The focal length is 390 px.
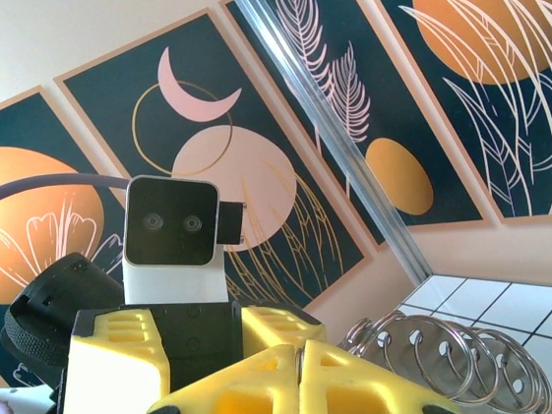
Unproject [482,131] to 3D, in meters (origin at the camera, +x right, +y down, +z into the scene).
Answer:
(0.301, -0.110, 0.555)

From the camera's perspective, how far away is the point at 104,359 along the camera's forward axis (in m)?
0.106

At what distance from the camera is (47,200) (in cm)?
68.0

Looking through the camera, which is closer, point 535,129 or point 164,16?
point 535,129

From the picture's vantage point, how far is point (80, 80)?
0.714 m

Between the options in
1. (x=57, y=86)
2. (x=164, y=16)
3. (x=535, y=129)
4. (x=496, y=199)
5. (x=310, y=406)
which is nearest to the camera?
(x=310, y=406)

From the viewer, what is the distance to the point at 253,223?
79.0 centimetres

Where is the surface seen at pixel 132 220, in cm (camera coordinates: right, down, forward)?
(-6.7, 0.7, 18.5)

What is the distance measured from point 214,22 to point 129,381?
2.692 feet

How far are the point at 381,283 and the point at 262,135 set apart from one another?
0.418 m

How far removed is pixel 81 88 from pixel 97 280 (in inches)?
22.89

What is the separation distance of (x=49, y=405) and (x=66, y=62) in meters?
0.627

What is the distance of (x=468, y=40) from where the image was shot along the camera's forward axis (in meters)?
0.496

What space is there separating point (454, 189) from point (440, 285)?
220mm

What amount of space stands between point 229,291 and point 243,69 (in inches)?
17.83

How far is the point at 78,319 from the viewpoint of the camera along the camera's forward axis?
0.449 feet

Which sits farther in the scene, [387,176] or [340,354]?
[387,176]

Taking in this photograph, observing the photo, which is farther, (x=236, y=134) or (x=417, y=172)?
(x=236, y=134)

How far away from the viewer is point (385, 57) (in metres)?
0.628

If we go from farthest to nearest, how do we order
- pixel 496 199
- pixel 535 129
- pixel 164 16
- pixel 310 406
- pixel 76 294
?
pixel 164 16 > pixel 496 199 > pixel 535 129 > pixel 76 294 > pixel 310 406

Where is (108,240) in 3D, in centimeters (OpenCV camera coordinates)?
(-29.9, 6.0, 70.4)

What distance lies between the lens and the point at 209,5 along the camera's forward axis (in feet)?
2.629

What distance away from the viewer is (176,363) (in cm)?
17.3
